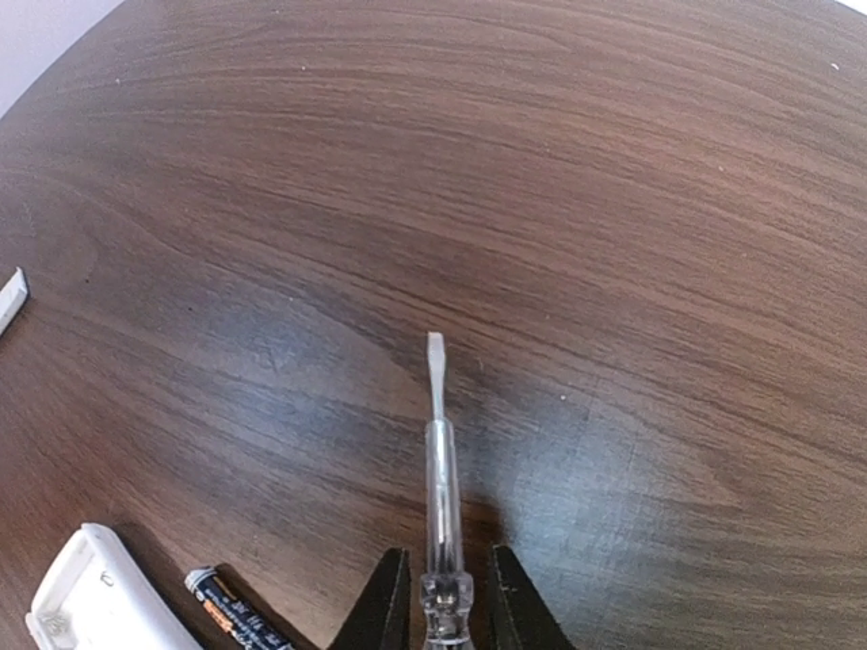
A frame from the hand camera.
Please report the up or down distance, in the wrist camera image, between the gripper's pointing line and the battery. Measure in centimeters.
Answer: Down 2 cm
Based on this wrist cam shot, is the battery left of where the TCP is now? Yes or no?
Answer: Yes
